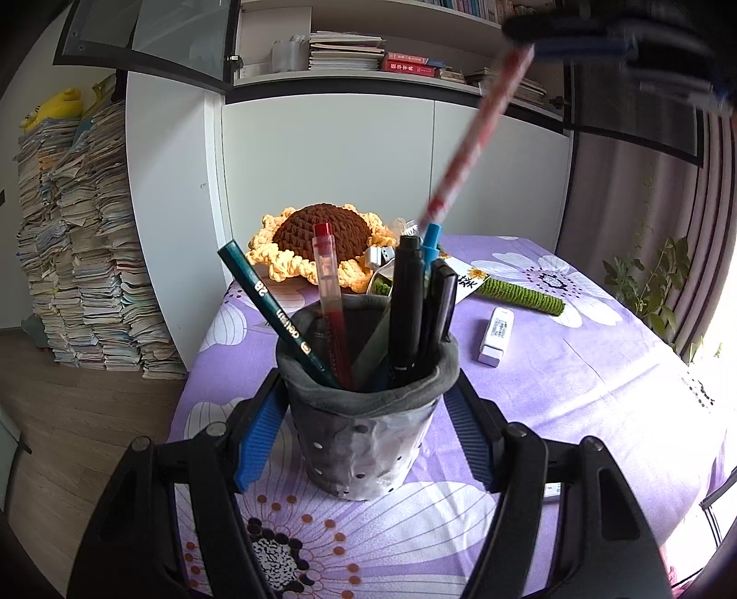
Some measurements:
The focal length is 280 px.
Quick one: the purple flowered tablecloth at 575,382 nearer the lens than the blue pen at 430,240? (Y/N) N
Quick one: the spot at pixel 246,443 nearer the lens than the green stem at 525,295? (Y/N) Y
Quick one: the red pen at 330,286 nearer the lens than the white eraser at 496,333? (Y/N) Y
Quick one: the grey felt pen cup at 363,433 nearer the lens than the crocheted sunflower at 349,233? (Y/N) Y
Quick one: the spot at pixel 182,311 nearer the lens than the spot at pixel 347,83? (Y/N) N
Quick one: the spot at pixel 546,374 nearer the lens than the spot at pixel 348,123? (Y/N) Y
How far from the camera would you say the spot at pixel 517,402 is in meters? 0.193 m
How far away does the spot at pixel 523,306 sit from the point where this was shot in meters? 0.318 m
